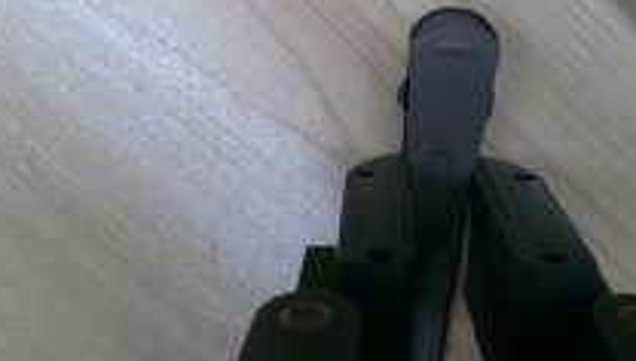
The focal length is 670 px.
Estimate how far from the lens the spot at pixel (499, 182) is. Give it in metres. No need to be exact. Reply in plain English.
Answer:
Around 0.09 m.
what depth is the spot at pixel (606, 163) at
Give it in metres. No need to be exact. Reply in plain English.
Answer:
I'd say 0.10 m.
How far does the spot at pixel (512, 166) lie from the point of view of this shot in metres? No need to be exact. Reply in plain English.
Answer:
Looks like 0.10 m.
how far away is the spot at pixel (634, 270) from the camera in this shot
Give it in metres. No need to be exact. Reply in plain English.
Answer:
Its depth is about 0.10 m.
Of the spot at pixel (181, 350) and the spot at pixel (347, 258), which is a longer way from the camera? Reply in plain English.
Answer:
Farther: the spot at pixel (181, 350)
